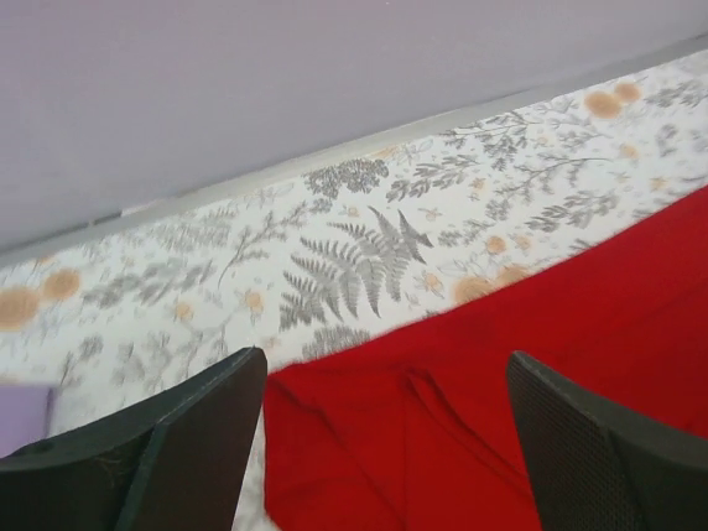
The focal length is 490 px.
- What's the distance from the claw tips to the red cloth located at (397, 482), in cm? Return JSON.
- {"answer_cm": 23.2}
